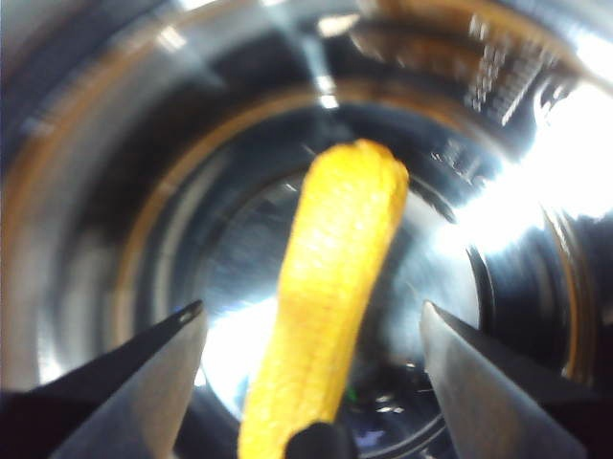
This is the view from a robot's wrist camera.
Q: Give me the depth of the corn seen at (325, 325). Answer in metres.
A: about 0.148m
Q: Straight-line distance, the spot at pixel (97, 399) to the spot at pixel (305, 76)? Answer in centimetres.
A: about 15.2cm
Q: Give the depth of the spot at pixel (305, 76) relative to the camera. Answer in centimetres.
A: about 18.9cm
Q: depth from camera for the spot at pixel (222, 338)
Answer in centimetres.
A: about 21.5cm
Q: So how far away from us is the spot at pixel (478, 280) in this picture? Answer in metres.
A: about 0.203m
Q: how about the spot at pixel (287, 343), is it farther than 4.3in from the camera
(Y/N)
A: Y
